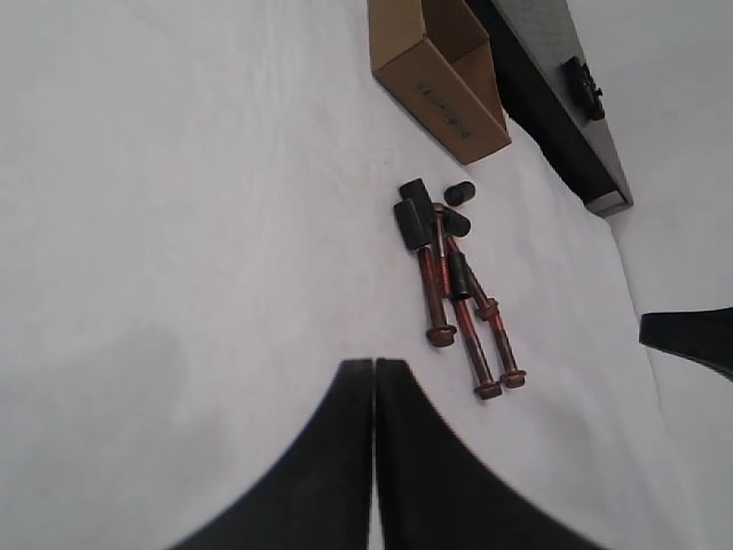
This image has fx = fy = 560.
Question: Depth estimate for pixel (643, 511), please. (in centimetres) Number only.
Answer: 58.8

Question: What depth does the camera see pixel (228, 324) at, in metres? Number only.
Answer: 0.238

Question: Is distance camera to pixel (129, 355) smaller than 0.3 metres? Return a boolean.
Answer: True

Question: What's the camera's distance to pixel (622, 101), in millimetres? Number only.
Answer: 1098

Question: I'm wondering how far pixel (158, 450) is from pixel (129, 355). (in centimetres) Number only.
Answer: 3.4

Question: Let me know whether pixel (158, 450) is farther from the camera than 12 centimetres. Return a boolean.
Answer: True

